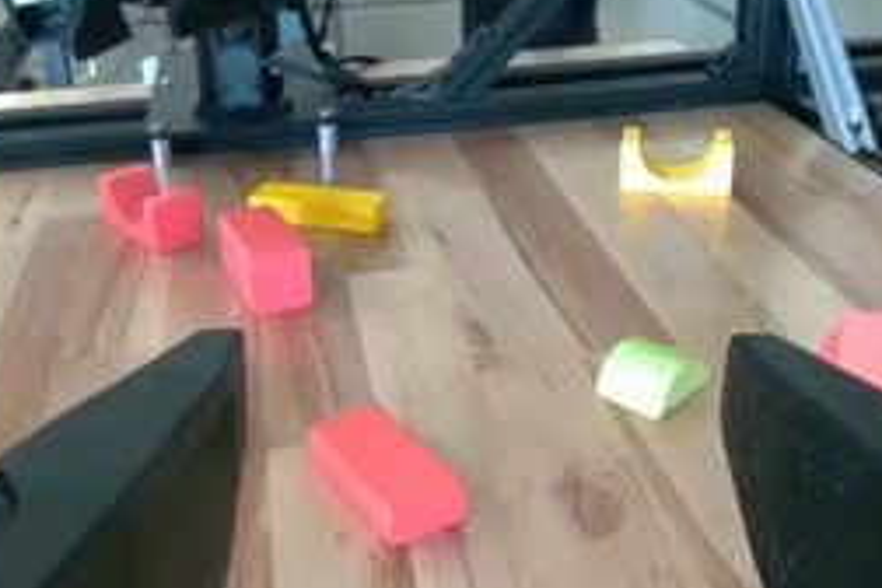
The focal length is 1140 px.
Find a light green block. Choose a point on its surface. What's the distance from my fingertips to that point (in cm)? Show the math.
Where the fingertips would meet: pixel (508, 390), depth ≈ 11.0 cm
Light green block: pixel (649, 376), depth ≈ 43.3 cm
Forward = object depth - fingertip depth = 43.3 - 11.0 = 32.3 cm
Right of the fingertips ≈ 8.4 cm
Down from the fingertips ≈ 5.1 cm
Total distance = √(forward² + right² + down²) = √(32.3² + 8.4² + 5.1²) = 33.8 cm
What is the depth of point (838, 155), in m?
0.677
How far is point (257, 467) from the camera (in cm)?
41.1
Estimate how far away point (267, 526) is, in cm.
37.9
